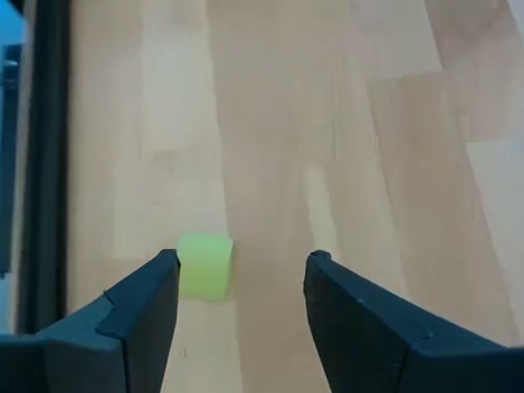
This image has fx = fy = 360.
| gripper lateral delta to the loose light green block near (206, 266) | 1.2 cm to the left |
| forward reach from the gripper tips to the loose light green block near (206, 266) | 8.4 cm |
